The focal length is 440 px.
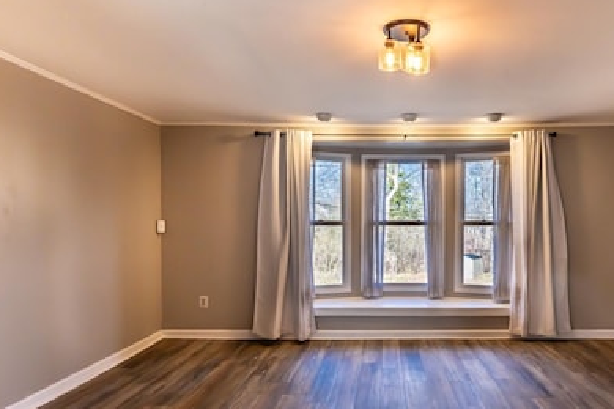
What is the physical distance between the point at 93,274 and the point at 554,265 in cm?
434

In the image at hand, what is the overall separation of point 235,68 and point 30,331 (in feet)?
7.38

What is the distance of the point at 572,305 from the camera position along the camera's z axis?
426 centimetres

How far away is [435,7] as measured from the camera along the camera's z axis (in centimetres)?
214

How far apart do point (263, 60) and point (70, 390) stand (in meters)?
2.82

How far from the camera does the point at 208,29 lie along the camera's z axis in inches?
102

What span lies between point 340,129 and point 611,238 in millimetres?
3144

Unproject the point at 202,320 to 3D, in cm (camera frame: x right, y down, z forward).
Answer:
(-110, 128, 496)

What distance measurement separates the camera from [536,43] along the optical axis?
2455 millimetres

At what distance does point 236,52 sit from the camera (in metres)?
2.92

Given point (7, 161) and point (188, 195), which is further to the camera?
point (188, 195)

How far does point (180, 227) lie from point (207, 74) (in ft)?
6.99

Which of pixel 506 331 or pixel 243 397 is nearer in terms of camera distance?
pixel 243 397

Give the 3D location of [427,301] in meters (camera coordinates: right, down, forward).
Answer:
(1.40, 1.12, 4.85)

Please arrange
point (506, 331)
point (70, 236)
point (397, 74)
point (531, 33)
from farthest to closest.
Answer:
1. point (506, 331)
2. point (70, 236)
3. point (397, 74)
4. point (531, 33)

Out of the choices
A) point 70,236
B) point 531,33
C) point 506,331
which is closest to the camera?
point 531,33

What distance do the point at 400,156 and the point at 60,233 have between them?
3.33 metres

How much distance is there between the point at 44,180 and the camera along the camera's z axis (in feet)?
11.5

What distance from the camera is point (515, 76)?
3.03m

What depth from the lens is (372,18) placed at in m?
2.32

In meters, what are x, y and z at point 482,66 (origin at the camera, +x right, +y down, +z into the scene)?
(1.19, -0.92, 2.88)

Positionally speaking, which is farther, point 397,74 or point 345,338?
point 345,338

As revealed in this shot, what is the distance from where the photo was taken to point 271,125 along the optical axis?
4924 millimetres
